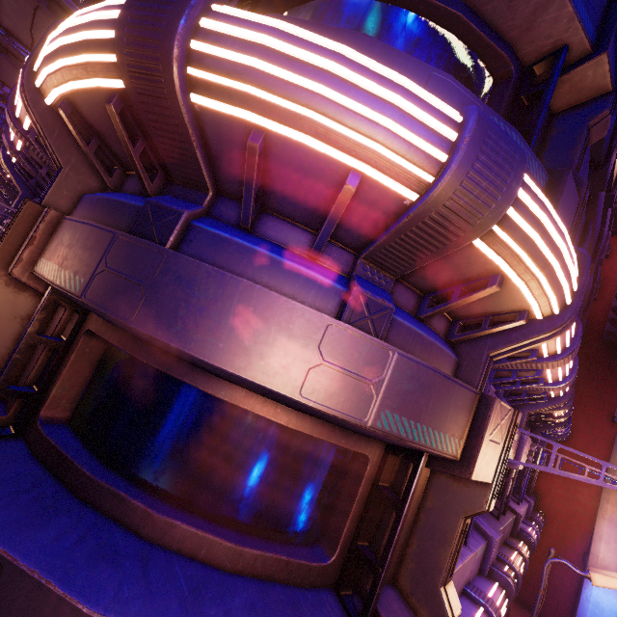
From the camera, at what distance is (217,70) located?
6.71 feet

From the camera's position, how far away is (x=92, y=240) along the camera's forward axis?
2.68 metres

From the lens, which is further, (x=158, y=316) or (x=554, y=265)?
(x=554, y=265)

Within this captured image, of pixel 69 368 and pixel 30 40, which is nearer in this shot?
pixel 69 368

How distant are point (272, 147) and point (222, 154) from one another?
20.0 inches

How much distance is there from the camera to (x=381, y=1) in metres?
3.57

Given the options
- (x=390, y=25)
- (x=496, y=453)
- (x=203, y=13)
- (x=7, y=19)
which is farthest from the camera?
(x=7, y=19)

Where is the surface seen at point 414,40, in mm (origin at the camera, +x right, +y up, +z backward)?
(1200, 3040, -3506)

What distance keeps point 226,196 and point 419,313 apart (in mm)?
2259

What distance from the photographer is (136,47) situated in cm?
207

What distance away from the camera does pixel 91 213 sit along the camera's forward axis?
3146 mm

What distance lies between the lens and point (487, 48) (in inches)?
141

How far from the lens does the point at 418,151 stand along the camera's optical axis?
2061 millimetres

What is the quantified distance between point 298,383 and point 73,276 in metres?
2.12

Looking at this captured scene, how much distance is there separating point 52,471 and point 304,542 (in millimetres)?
2395

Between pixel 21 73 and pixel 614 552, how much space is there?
21.0 m

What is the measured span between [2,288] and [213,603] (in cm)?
358

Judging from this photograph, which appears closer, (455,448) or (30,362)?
(455,448)

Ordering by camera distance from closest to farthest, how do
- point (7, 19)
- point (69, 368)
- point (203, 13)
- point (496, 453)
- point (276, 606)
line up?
point (203, 13) → point (276, 606) → point (496, 453) → point (69, 368) → point (7, 19)

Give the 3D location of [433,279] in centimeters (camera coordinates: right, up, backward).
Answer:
(121, 29, -300)

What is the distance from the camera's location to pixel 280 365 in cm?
223

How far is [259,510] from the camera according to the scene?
2801 millimetres

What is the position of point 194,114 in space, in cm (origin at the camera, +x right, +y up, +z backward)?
(-86, 145, -231)
